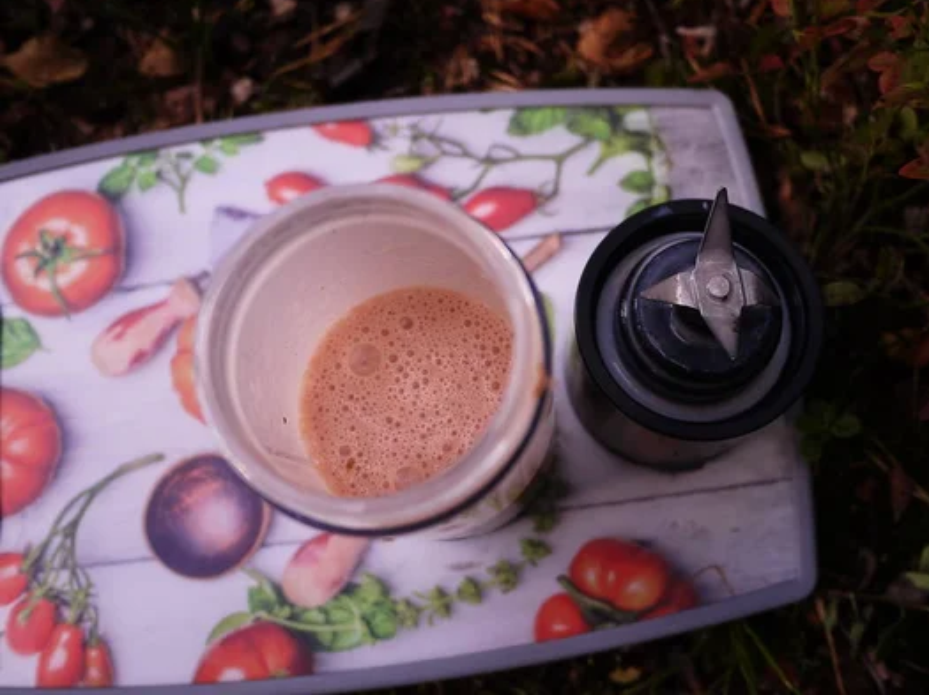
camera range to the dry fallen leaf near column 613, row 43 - 62.3 cm
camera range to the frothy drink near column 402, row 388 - 42.5 cm
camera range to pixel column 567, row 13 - 63.8 cm
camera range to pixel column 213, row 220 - 47.7 cm
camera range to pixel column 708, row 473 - 45.0 cm
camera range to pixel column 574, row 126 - 47.8 cm
